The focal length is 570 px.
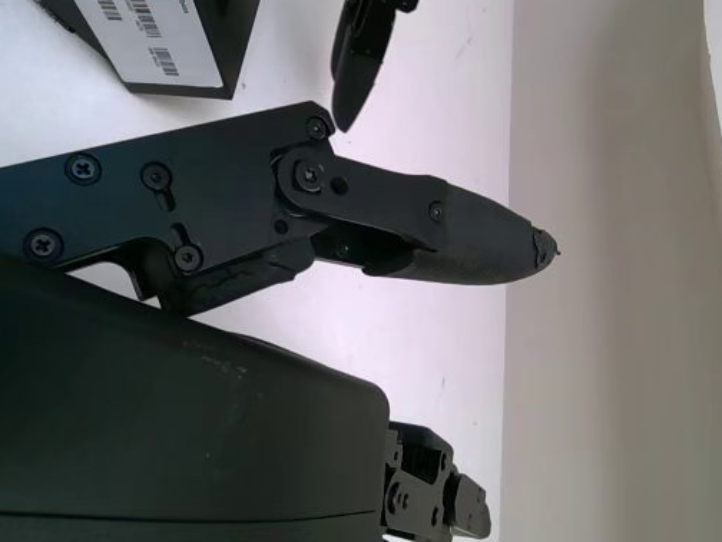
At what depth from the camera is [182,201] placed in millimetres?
76

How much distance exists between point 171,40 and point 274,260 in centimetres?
12.3

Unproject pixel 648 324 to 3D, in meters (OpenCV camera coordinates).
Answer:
(0.298, 0.056, 0.591)

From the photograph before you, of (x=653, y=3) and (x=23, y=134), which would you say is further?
(x=653, y=3)

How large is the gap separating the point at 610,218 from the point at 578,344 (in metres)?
0.156

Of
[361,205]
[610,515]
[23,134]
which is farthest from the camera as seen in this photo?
[610,515]

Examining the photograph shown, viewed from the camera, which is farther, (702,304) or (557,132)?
(557,132)

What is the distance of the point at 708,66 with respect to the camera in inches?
21.79

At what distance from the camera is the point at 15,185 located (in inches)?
2.56

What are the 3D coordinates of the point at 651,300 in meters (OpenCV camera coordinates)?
(0.306, 0.031, 0.599)

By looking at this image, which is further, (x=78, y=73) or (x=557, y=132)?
(x=557, y=132)

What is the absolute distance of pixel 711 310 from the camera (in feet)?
1.860

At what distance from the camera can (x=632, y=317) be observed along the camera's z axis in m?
0.602

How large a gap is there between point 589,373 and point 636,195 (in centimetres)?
21.6

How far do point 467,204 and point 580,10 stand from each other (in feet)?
2.760

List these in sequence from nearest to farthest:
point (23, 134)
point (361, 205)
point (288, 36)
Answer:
point (361, 205) → point (23, 134) → point (288, 36)

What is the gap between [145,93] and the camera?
0.224 m

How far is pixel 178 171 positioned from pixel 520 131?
29.46 inches

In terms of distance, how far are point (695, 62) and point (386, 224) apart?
0.759 meters

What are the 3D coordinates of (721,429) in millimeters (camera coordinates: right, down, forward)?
(332, 146, 527)

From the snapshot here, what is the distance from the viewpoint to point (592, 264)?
64.4cm

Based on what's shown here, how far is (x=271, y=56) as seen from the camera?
30.7 centimetres

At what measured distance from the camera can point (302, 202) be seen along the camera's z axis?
8.5 centimetres
